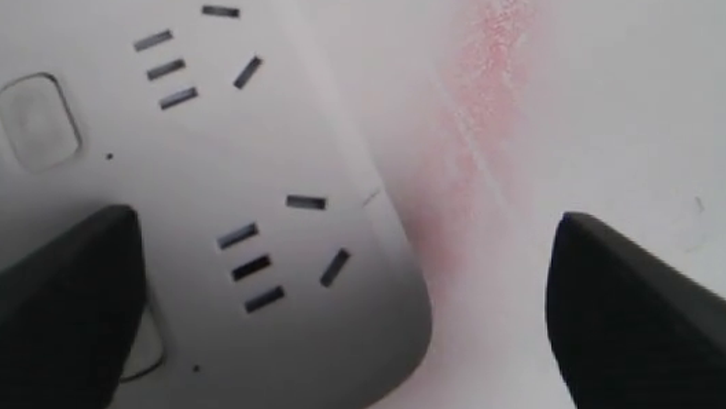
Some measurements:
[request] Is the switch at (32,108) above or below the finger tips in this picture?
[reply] above
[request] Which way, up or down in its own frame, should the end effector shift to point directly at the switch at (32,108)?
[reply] up
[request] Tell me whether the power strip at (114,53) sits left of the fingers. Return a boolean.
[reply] true
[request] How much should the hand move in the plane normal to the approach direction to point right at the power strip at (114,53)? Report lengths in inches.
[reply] 1.7 in to the left, 1.5 in up
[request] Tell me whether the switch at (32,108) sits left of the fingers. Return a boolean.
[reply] true
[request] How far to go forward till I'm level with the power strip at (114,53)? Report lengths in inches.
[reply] 1.0 in
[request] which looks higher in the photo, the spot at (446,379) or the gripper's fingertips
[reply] the gripper's fingertips
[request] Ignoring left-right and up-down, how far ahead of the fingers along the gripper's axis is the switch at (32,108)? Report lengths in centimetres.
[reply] 1.9 cm
